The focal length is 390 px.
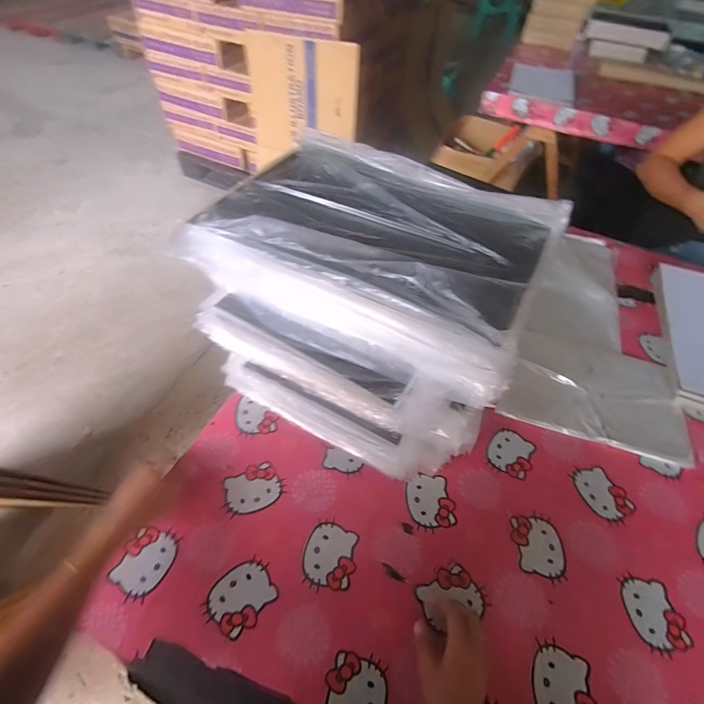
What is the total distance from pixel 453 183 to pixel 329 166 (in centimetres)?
17.3

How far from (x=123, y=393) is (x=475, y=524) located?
169.2 cm

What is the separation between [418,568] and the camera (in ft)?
1.82

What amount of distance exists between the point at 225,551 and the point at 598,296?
3.004 feet

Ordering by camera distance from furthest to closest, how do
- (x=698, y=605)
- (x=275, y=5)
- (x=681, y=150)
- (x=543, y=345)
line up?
(x=275, y=5), (x=681, y=150), (x=543, y=345), (x=698, y=605)

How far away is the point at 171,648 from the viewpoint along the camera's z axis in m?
0.48

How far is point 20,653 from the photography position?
373 mm

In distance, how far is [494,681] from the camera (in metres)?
0.48

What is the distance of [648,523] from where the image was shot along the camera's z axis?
23.99 inches

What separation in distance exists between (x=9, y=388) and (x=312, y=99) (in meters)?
2.06

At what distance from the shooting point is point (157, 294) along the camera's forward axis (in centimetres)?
221.8

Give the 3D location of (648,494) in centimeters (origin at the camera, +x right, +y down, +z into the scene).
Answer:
(48.1, 23.1, 63.8)

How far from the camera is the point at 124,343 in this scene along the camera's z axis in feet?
6.14

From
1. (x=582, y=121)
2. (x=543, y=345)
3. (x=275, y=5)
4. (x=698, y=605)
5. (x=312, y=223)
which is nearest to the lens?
(x=312, y=223)

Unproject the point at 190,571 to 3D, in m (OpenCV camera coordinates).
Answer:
(-0.221, 0.301, 0.539)

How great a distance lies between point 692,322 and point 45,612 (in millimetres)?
1393

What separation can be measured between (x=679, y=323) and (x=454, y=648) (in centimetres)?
105.2

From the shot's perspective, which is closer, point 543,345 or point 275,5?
point 543,345

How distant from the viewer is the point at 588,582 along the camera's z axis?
0.56 meters

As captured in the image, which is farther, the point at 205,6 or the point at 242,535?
the point at 205,6

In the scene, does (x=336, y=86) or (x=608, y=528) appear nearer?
(x=608, y=528)

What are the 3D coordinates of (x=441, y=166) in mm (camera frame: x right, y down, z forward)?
(446, -921, 1957)

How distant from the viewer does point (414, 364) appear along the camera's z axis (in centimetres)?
42.8
